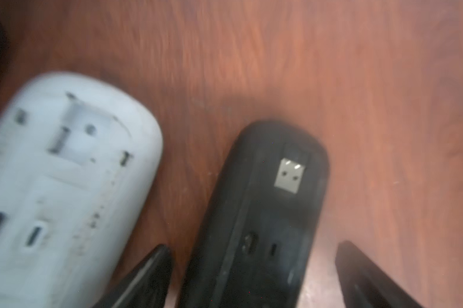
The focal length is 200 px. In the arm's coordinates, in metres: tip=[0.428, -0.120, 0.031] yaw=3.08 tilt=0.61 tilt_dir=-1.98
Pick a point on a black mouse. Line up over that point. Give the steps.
Black mouse: pixel (268, 205)
Where the gripper would land: (257, 247)
Gap right in the image: about 0.004 m
Gap up in the image: about 0.020 m
Image right, in the arm's axes = (cos(yaw), sin(yaw)) = (cos(3.08), sin(3.08)) = (-0.998, 0.062)
Image up, in the arm's axes = (-sin(yaw), cos(yaw)) = (-0.062, -0.998)
Move = gap right * image right + gap up * image up = 0.004 * (-0.998, 0.062) + 0.020 * (-0.062, -0.998) = (-0.005, -0.020) m
Target = tip + move = (0.428, -0.120) + (-0.005, -0.020) = (0.423, -0.140) m
Length of the move = sqrt((-0.005)^2 + (-0.020)^2) = 0.021 m
Lined up before the move (within 0.02 m)? 0.021 >= 0.02, so no
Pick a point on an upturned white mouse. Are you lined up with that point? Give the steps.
Upturned white mouse: pixel (60, 184)
Where the gripper would land: (257, 247)
Gap right in the image: about -0.076 m
Gap up in the image: about 0.031 m
Image right, in the arm's axes = (cos(yaw), sin(yaw)) = (cos(3.08), sin(3.08)) = (-0.998, 0.062)
Image up, in the arm's axes = (-sin(yaw), cos(yaw)) = (-0.062, -0.998)
Move = gap right * image right + gap up * image up = -0.076 * (-0.998, 0.062) + 0.031 * (-0.062, -0.998) = (0.074, -0.036) m
Target = tip + move = (0.428, -0.120) + (0.074, -0.036) = (0.502, -0.156) m
Length of the move = sqrt(0.074^2 + (-0.036)^2) = 0.082 m
Lined up (within 0.02 m)? 0.082 >= 0.02, so no
